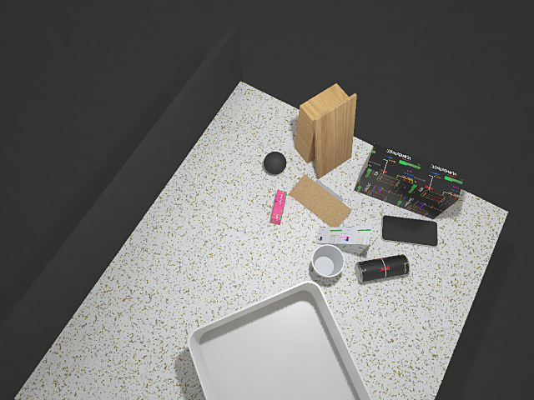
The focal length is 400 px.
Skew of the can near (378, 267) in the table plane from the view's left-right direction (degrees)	10 deg
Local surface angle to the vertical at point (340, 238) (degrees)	45 deg
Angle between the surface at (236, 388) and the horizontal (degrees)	0 deg
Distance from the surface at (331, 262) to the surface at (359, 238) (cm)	12cm
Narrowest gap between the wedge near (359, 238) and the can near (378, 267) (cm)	2cm
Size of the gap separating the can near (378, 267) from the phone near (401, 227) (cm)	4cm
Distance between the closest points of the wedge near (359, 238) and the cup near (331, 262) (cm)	2cm
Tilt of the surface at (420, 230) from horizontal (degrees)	0 deg
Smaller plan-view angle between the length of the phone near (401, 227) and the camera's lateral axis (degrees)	8 deg
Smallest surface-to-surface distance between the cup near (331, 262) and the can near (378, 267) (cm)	5cm
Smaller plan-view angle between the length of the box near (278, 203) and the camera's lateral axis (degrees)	78 deg
